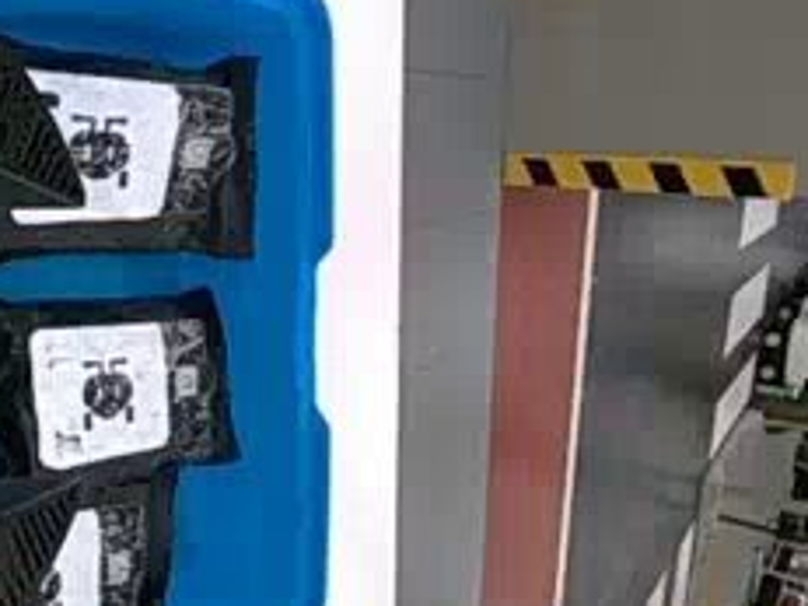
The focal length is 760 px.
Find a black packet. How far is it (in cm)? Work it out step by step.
Pixel: (155, 120)
Edges: (99, 250), (103, 57)
Apparent size = √((103 - 99)² + (250 - 57)²) = 193 px
Physical size ≈ 7.5 cm
Depth = focal length × physical size / apparent size = 760 × 7.5 / 193 = 29.5 cm
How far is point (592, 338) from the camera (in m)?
3.427
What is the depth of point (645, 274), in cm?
398.6
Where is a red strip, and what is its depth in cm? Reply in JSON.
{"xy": [547, 215], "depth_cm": 281.4}
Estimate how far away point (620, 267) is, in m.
3.620
